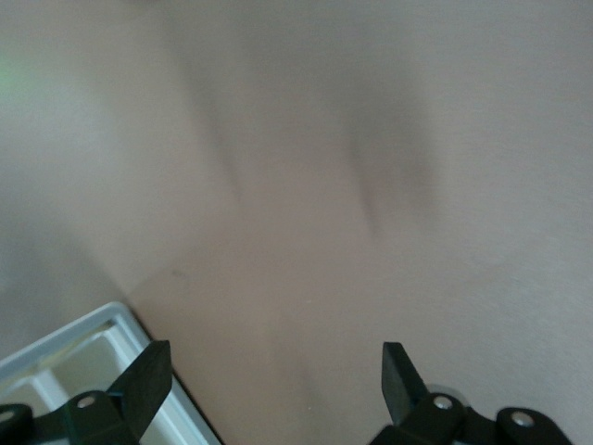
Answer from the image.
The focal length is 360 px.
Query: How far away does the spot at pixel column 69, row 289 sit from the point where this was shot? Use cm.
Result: 37.9 cm
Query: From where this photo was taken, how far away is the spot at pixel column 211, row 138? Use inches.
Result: 10.5 in
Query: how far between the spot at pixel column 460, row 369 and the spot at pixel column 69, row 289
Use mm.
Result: 380 mm
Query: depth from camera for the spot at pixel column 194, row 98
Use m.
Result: 0.264 m
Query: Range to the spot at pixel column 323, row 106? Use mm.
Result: 230 mm
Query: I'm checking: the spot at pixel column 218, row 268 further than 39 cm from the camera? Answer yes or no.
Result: no
